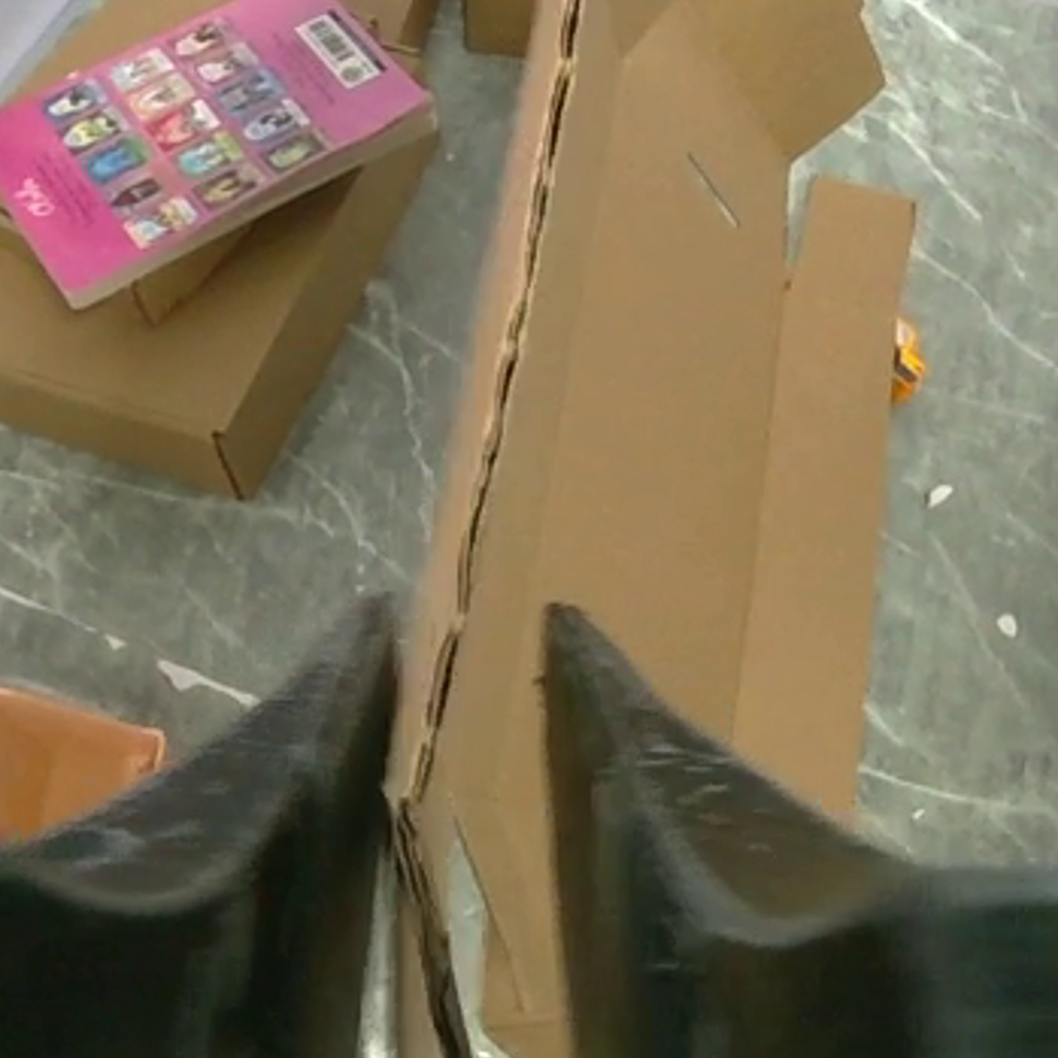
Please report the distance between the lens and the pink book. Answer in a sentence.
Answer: In this image, the depth of the pink book is roughly 57.5 cm.
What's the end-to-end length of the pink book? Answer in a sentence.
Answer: The true length of the pink book, not its pixel size, is 20.1 cm.
